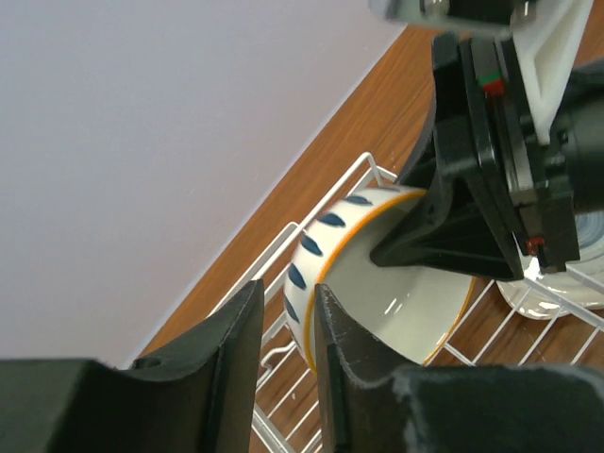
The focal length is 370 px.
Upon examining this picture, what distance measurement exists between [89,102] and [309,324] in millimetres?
295

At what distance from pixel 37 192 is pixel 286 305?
28.6cm

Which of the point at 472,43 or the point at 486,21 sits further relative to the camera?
the point at 472,43

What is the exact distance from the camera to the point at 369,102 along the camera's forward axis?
524mm

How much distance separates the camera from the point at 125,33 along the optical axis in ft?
1.03

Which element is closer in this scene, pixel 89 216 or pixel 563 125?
pixel 563 125

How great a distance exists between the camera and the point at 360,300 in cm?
21.7

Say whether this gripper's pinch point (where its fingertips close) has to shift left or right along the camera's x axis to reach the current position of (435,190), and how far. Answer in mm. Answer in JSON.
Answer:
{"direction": "right", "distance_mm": 60}

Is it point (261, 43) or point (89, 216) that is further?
point (261, 43)

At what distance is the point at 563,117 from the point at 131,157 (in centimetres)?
36.6

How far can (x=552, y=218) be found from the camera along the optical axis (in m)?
0.12

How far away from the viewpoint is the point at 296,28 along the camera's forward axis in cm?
43.3

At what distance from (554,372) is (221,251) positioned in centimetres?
50.2

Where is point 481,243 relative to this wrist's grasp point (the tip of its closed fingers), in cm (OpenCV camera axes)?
(9.0, -1.8, 2.5)

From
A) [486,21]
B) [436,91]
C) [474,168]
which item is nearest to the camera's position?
[486,21]

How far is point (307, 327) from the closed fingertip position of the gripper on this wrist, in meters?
0.02

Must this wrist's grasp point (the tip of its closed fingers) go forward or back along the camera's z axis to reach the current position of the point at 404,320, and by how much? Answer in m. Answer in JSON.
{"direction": "forward", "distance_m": 0.079}

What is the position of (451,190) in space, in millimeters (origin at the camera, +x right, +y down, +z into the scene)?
(49, -13, 125)

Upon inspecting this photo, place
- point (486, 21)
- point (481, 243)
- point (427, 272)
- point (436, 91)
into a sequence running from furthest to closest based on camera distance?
point (427, 272), point (481, 243), point (436, 91), point (486, 21)

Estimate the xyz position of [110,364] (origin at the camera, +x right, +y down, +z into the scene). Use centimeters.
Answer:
(-25.8, 17.7, 47.6)

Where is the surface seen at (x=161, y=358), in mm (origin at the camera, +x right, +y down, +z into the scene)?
(-30, 26, 74)

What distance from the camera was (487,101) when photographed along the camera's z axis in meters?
0.12

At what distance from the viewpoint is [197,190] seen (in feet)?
1.46

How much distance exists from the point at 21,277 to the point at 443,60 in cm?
40.7

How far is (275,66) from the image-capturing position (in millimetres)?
439

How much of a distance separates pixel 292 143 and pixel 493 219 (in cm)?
41.1

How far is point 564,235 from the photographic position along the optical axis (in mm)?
134
